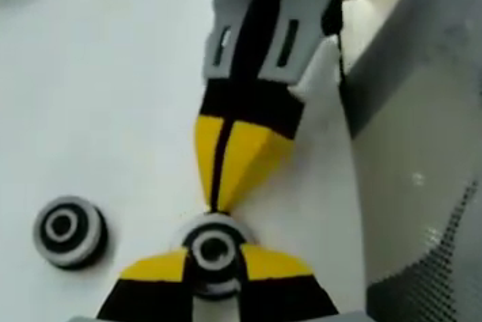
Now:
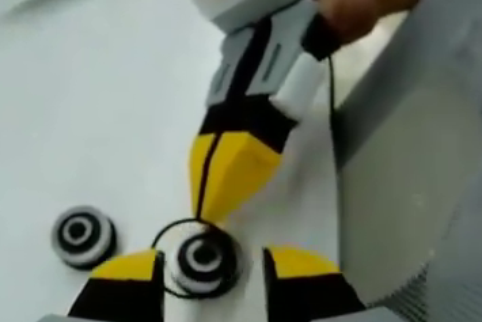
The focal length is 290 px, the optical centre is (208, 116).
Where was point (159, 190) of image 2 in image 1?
[156, 177]
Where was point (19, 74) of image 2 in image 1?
[3, 62]
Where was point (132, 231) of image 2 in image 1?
[124, 223]
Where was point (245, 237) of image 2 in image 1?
[259, 229]
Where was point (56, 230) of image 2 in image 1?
[38, 225]
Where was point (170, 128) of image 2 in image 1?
[165, 107]
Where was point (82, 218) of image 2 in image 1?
[66, 210]
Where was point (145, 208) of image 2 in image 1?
[142, 198]
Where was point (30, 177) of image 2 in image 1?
[15, 171]
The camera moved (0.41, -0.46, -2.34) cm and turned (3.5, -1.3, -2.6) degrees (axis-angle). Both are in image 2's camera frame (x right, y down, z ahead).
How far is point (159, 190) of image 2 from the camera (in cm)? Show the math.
In image 1: (156, 177)
Lens distortion: small
With the camera's turn undone = (156, 177) rotated by (-3.5, 1.3, 2.6) degrees = (159, 193)
Parallax in y = 193 - 190 = 3 px, too small to triangulate
Depth by eye ≈ 20.3 cm
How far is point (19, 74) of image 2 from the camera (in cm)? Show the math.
In image 1: (3, 62)
Lens distortion: too large to triangulate
Depth by eye ≈ 35.2 cm
